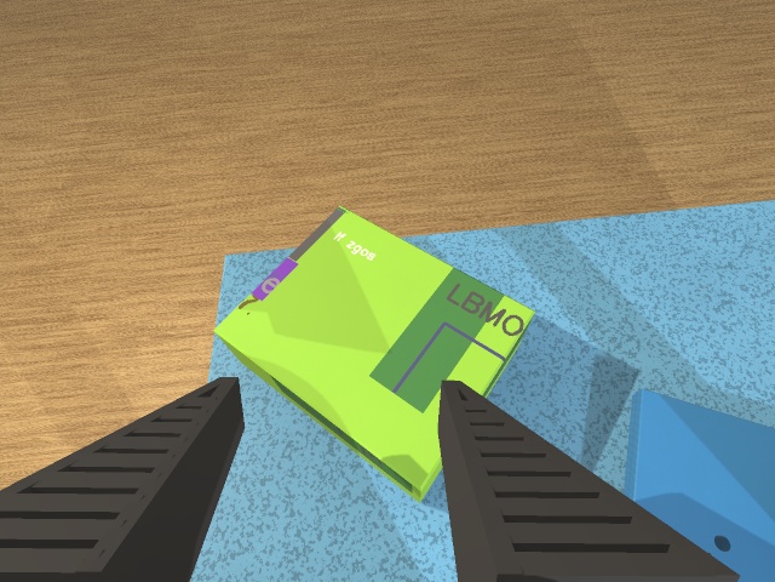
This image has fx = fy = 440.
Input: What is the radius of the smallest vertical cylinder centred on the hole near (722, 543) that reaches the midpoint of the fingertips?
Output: About 118 mm.
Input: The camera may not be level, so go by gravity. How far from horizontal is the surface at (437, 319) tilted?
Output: About 0 degrees.
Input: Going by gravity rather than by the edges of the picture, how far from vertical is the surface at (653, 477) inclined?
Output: About 90 degrees.
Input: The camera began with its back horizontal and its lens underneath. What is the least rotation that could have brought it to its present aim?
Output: About 32 degrees.
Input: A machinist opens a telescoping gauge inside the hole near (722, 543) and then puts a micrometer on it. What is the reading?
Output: About 5 mm.
